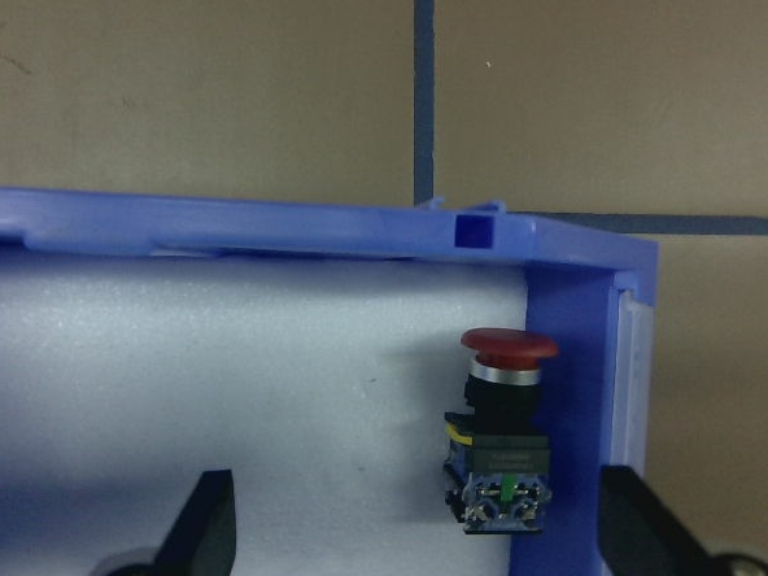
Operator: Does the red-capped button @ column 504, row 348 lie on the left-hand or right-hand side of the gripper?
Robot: right
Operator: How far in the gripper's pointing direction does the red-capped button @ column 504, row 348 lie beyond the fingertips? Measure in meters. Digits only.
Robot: 0.075
